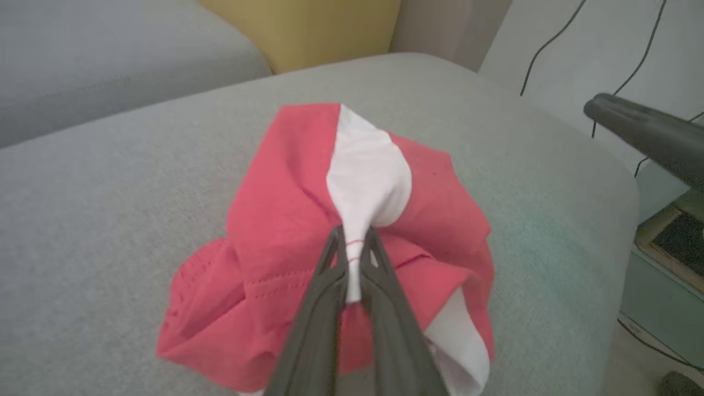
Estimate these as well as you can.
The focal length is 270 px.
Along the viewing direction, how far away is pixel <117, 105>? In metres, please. It's 0.382 metres away.
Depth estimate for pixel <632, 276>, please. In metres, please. It's roughly 0.615 metres from the lens.
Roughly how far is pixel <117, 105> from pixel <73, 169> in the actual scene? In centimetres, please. Estimated: 25.1 centimetres.
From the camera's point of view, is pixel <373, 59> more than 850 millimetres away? No
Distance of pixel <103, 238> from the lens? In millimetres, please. Depth: 167 millimetres.
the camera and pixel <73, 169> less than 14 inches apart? Yes
